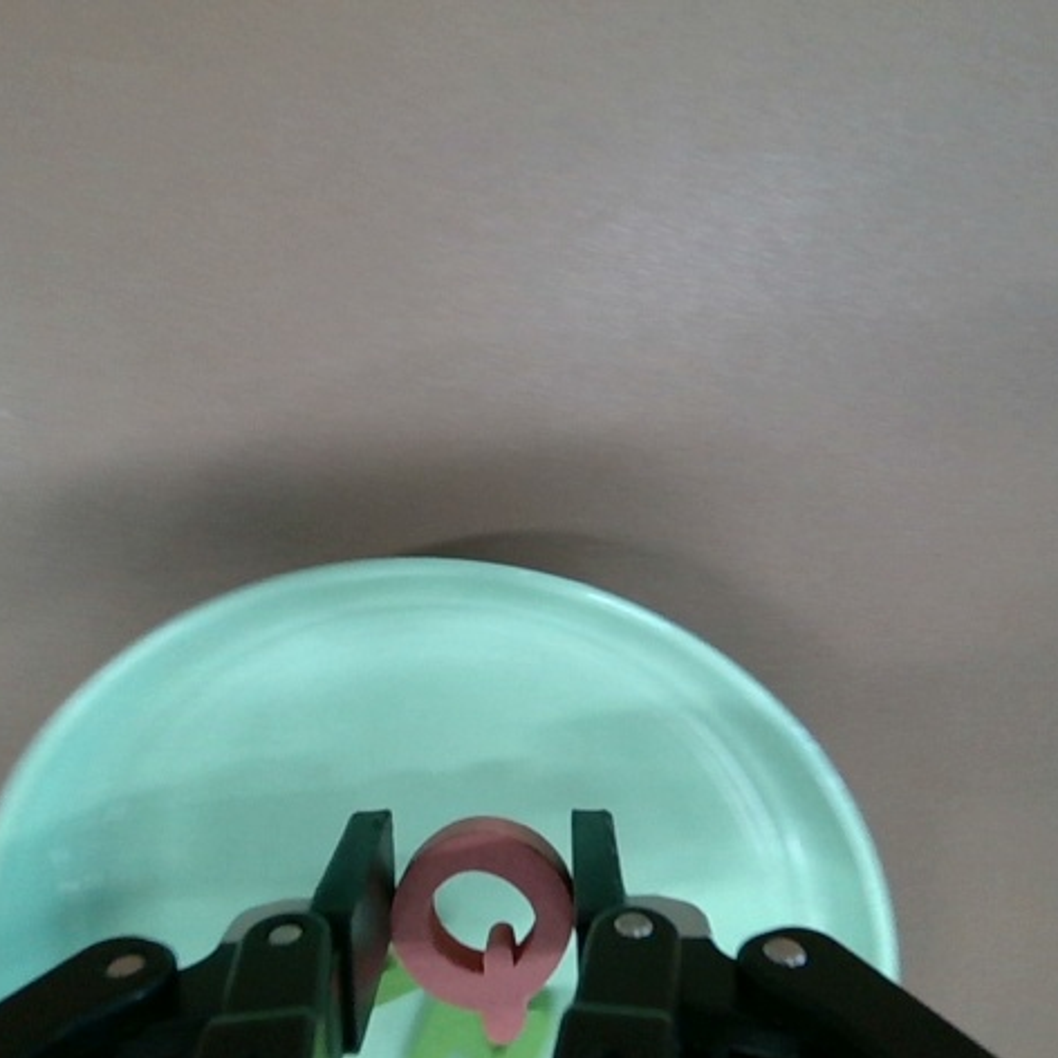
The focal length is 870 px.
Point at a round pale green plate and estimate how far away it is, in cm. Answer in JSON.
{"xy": [438, 693], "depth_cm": 19.4}
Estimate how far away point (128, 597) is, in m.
0.196
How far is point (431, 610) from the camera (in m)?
0.187
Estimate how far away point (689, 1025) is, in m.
0.104
